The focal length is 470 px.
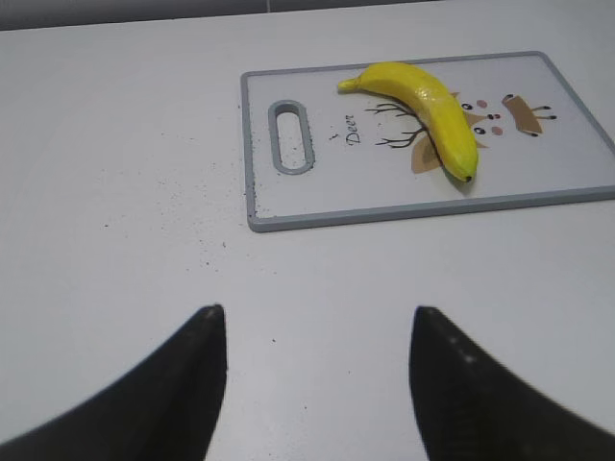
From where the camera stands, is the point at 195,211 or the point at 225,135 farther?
the point at 225,135

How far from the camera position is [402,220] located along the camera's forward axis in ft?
1.358

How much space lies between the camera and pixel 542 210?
0.416 metres

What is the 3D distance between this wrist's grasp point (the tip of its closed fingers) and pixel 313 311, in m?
0.243

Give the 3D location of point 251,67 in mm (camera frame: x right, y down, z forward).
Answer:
(-69, -177, 559)

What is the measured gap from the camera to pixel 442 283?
0.372 meters

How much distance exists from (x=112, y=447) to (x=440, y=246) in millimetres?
358

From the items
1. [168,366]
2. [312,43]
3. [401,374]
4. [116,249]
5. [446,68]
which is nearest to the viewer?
[168,366]

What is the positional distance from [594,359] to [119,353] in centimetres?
33.6

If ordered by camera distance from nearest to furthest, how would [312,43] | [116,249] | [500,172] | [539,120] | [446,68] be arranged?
[116,249] < [500,172] < [539,120] < [446,68] < [312,43]

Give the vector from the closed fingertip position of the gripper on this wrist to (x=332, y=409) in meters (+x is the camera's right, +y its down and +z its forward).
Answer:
(0.013, 0.096, 0.196)

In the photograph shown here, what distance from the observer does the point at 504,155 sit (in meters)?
0.451

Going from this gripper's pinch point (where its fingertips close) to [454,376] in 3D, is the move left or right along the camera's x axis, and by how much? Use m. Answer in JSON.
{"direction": "right", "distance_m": 0.025}

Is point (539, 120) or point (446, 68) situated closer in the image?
point (539, 120)

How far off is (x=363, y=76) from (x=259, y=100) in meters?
0.114

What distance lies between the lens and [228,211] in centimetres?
42.3

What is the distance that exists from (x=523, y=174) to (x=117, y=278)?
14.39 inches

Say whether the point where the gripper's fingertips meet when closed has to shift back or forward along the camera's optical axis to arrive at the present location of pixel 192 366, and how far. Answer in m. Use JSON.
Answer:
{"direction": "back", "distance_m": 0.030}

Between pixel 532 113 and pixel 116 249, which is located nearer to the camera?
pixel 116 249

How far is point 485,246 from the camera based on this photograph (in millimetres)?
393

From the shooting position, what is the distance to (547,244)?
393 mm

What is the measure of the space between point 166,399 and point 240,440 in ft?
0.840

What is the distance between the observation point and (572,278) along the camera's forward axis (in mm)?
371

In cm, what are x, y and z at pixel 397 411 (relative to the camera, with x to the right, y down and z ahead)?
(5.8, 12.9, 31.4)

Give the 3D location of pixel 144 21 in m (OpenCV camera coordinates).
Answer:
(-0.218, -0.259, 0.629)

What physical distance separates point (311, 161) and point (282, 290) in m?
0.138

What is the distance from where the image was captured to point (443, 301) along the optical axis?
1.189 ft
